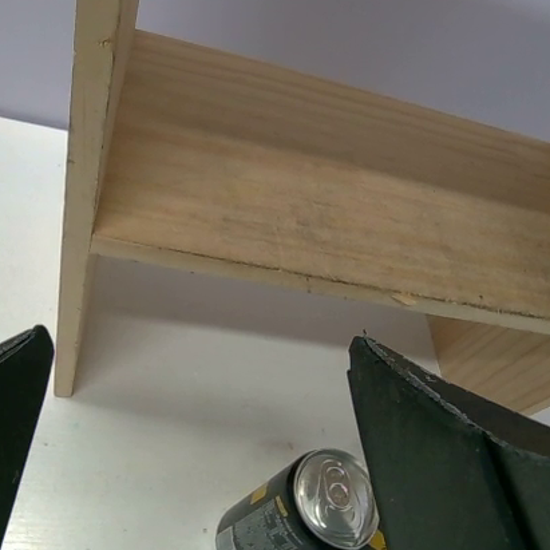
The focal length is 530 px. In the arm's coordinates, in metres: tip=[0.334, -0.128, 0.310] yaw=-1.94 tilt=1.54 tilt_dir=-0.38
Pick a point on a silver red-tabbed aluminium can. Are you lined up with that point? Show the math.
Silver red-tabbed aluminium can: pixel (315, 514)
Spot straight below the gripper: (88, 547)
Offset right in the image ≈ 0.107 m
Offset up in the image ≈ -0.002 m
Image right, in the arm's axes = (cos(yaw), sin(yaw)) = (cos(-1.94), sin(-1.94)) = (-0.361, -0.933)
Image up, in the arm's axes = (-sin(yaw), cos(yaw)) = (0.933, -0.361)
Move = offset right × image right + offset up × image up = 0.107 × (-0.361, -0.933) + (-0.002) × (0.933, -0.361) = (-0.040, -0.099) m
Goal = tip + move = (0.334, -0.128) + (-0.040, -0.099) = (0.294, -0.227) m
Length of the move = √((-0.040)² + (-0.099)²) = 0.107 m
Lined up (within 0.02 m)? 0.107 ≥ 0.02, so no
